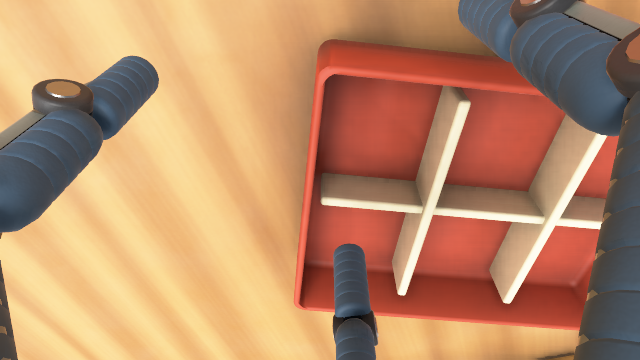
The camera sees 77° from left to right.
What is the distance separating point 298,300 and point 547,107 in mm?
191

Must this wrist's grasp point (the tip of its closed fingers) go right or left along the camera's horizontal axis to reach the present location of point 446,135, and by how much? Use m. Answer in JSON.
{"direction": "right", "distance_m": 0.065}

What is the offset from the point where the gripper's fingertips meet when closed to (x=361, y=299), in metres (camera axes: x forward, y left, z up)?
(0.009, -0.018, -0.072)

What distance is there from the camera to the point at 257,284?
1.072 feet

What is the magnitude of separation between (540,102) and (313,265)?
0.18 meters

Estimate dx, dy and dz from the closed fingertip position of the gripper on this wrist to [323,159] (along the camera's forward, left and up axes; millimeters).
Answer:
(86, -2, -8)

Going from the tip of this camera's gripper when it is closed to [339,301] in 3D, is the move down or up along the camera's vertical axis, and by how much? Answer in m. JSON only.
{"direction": "down", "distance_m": 0.074}

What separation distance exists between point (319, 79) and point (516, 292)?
20.2 centimetres

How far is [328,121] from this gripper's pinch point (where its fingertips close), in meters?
0.07

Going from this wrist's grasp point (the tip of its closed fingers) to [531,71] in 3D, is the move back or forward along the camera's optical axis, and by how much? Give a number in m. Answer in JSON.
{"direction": "back", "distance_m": 0.076}

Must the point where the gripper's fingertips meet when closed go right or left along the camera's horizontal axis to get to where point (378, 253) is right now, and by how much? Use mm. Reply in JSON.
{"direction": "right", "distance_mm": 43}

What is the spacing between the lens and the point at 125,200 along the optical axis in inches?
10.97

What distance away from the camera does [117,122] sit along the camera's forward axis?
12.4 cm

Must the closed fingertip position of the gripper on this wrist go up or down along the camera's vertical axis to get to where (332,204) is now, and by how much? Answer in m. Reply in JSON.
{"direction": "down", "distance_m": 0.035}

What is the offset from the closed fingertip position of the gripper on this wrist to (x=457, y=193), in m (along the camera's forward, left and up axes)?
(0.087, -0.085, -0.029)

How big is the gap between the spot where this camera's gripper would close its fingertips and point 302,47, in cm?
7.3

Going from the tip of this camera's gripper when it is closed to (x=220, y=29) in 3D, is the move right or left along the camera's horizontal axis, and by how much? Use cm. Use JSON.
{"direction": "left", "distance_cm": 5.2}

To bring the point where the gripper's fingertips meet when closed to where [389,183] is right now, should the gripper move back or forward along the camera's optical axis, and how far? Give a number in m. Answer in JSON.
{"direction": "forward", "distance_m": 0.088}

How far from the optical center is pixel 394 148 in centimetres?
24.7

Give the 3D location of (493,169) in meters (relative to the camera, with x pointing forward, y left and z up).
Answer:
(0.255, -0.109, 0.007)
